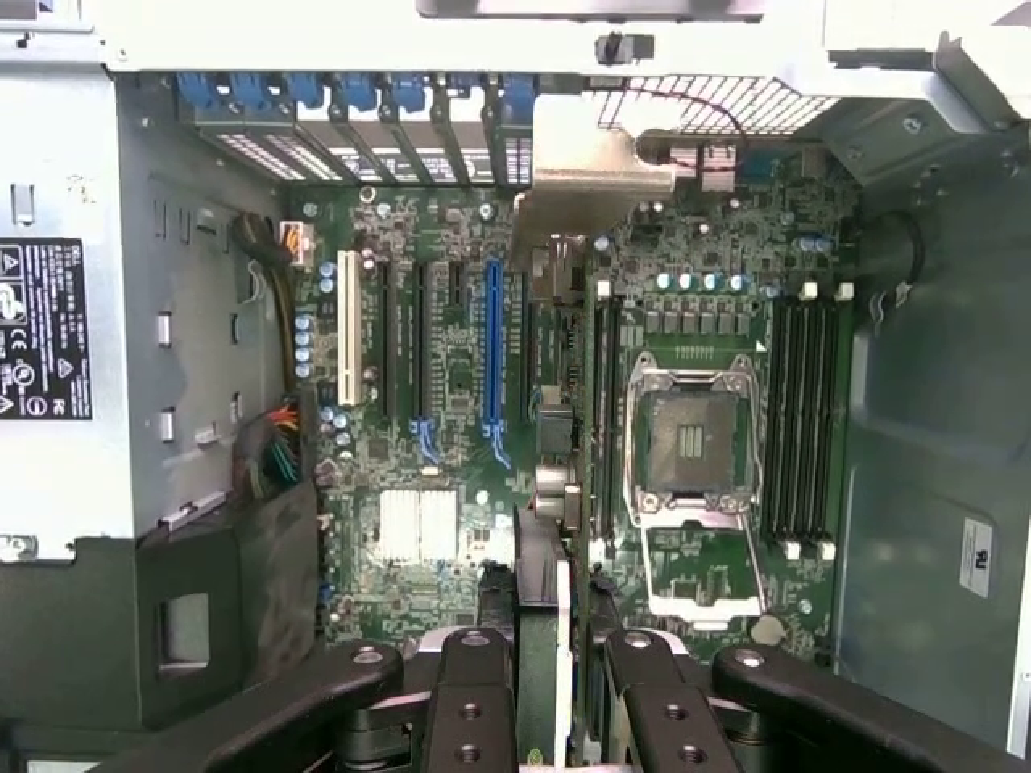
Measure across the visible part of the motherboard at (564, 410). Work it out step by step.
Physical size ≈ 30.4 cm
Edges: (319, 414), (844, 406)
Size in the image = √((844 - 319)² + (414 - 406)²) = 525 px
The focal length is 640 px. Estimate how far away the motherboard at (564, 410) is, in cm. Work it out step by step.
Depth = focal length · physical size / size in the image = 640 · 30.4 / 525 = 37.1 cm
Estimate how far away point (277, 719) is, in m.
0.08
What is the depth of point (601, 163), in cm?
10.4
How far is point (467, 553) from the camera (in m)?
0.38
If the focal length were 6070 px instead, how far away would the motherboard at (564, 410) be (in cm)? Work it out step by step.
Depth = focal length · physical size / size in the image = 6070 · 30.4 / 525 = 351.5 cm
